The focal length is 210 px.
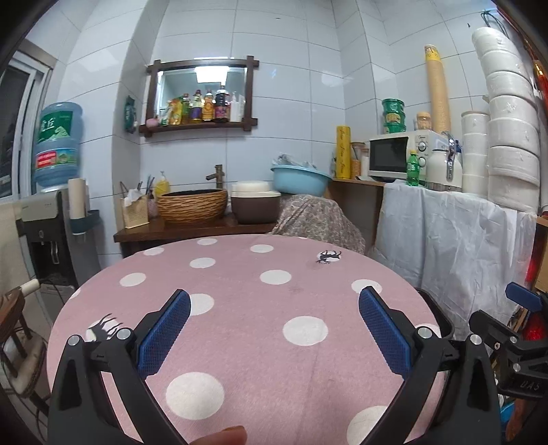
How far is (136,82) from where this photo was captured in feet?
2.692

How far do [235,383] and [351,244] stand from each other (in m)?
1.057

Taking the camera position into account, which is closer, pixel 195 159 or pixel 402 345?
pixel 402 345

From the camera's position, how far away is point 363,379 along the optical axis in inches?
7.46

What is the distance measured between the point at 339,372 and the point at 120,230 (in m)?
1.081

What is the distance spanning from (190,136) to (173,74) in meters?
0.517

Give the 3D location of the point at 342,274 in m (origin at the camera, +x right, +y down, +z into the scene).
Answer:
(0.159, 0.107, 0.471)

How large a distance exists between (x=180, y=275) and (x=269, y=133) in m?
1.155

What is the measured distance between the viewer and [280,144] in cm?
134.8

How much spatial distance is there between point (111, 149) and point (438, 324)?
150.5cm

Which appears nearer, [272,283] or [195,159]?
[272,283]

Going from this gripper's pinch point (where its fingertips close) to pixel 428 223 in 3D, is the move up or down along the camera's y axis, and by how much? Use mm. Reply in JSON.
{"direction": "up", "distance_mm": 59}

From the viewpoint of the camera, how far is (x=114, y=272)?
42.8 cm

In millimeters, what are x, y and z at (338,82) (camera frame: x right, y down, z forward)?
(508, -1177, 1324)

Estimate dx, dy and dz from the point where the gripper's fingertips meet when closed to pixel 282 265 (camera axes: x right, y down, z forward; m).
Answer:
(0.019, 0.057, 0.392)

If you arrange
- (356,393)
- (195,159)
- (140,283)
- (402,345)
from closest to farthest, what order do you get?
(402,345) → (356,393) → (140,283) → (195,159)

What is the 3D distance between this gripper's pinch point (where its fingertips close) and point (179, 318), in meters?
0.062

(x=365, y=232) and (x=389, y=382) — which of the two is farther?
(x=365, y=232)

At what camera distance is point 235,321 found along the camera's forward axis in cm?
31.0

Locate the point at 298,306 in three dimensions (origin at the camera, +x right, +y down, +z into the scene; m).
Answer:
(0.041, 0.137, 0.357)

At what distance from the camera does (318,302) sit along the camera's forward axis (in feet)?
1.203

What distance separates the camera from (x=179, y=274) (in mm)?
456

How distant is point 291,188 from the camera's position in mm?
1071

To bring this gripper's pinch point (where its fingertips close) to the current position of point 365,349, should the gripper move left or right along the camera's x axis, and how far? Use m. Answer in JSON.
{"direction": "right", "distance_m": 0.127}

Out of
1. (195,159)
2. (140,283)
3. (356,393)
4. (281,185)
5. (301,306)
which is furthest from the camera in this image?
(195,159)

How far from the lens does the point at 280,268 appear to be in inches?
20.19

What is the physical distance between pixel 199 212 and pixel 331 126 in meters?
1.141
